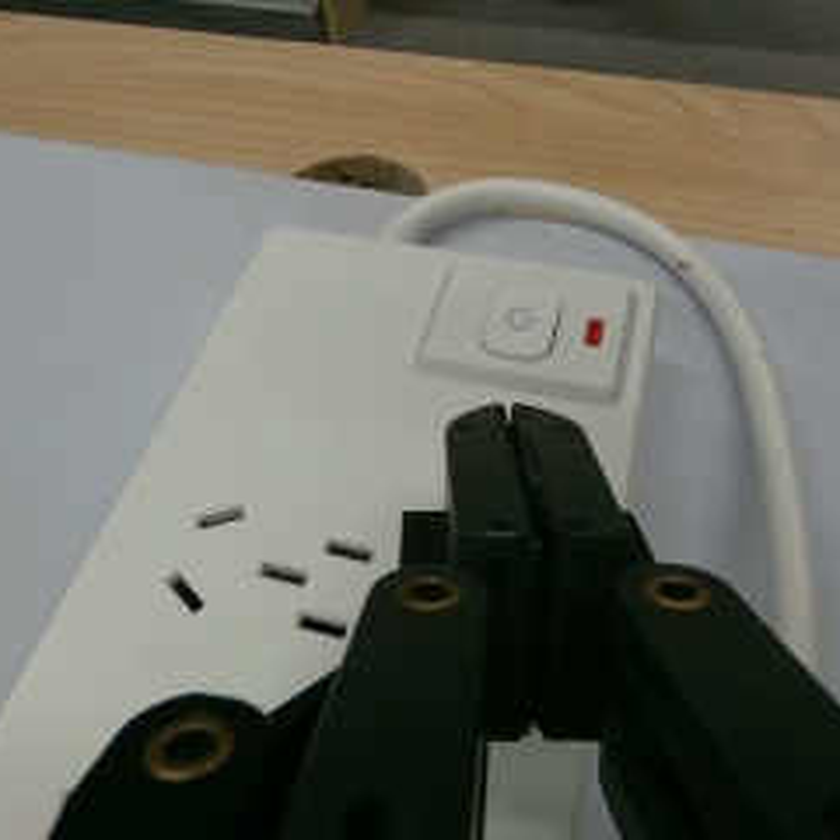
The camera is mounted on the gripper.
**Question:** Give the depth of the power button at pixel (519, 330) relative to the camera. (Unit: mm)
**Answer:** About 145 millimetres.

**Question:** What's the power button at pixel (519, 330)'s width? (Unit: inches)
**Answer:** About 0.5 inches.

